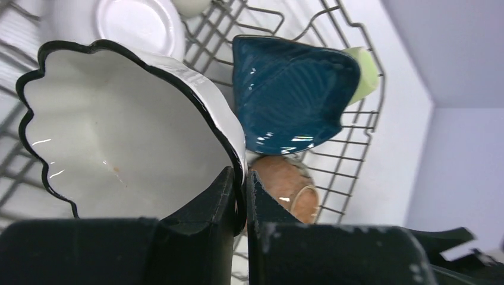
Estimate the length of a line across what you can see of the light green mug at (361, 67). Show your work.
Real size: about 6.3 cm
Endpoints: (359, 47), (364, 96)
Apparent size = sqrt((364 - 359)^2 + (96 - 47)^2) = 49 px
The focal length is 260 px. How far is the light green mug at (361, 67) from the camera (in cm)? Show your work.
Distance = focal length * real size / apparent size = 260 * 6.3 / 49 = 33.4 cm
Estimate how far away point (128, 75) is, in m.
0.161
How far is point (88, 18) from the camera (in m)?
0.178
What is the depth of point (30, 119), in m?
0.153
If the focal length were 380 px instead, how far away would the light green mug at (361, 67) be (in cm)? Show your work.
Distance = focal length * real size / apparent size = 380 * 6.3 / 49 = 48.9 cm
